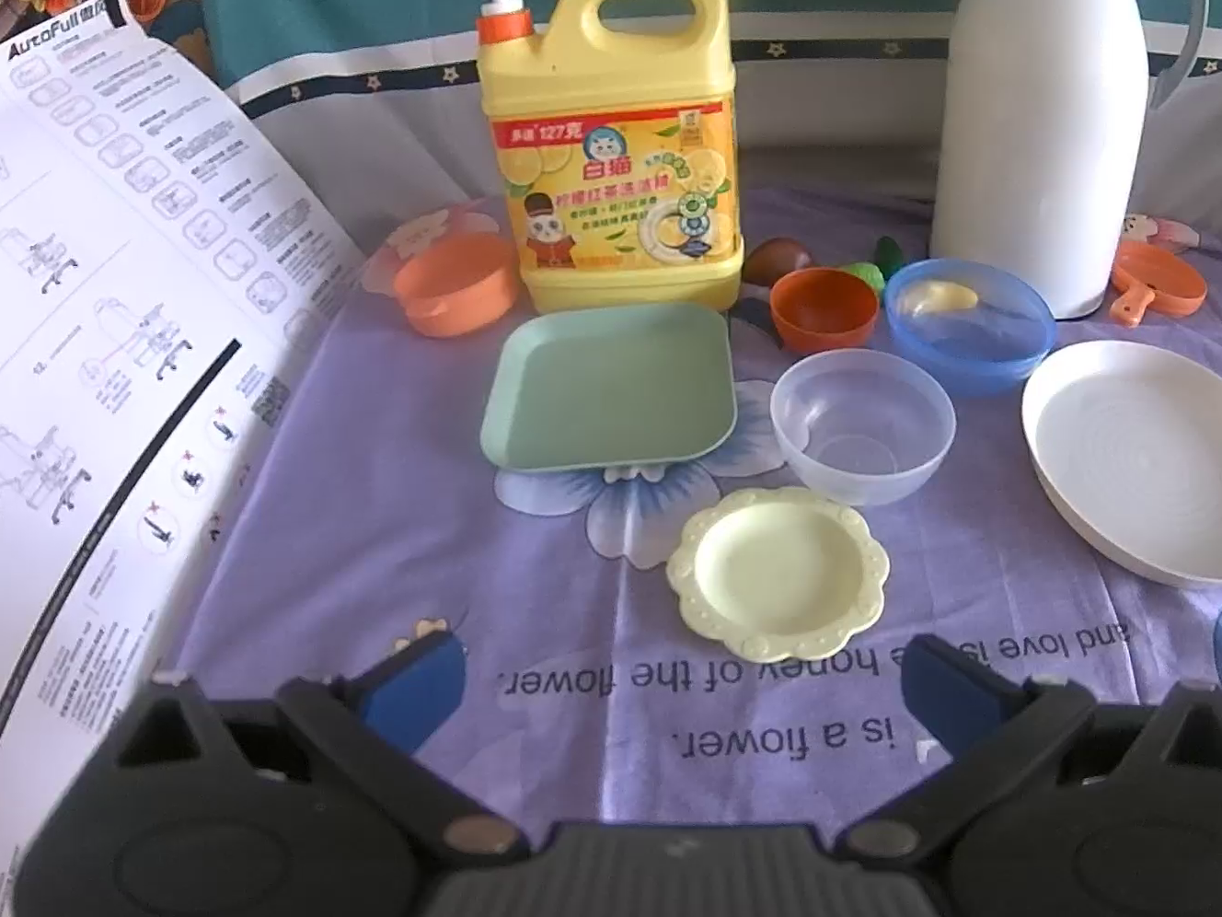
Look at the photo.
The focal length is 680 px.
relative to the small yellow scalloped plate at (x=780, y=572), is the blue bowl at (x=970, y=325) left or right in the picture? Right.
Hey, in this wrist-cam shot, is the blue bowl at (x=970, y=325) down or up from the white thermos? Down.
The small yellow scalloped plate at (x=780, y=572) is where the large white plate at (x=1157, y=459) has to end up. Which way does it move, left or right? Left.
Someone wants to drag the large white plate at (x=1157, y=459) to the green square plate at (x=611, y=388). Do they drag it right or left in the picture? Left.
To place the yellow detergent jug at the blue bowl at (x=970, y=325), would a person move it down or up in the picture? Down.
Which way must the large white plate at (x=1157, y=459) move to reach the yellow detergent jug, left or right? Left.
